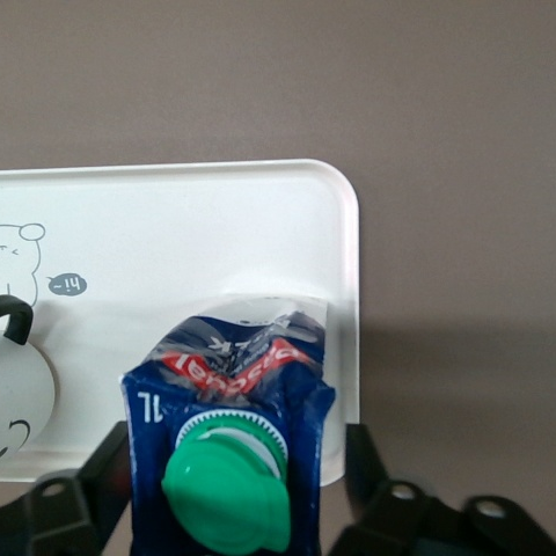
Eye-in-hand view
1. How far do the fingertips need to slide left or right to match up with the milk at (231, 434)? In cm, please. Leave out the unit. Use signs: + is right.
-0.1
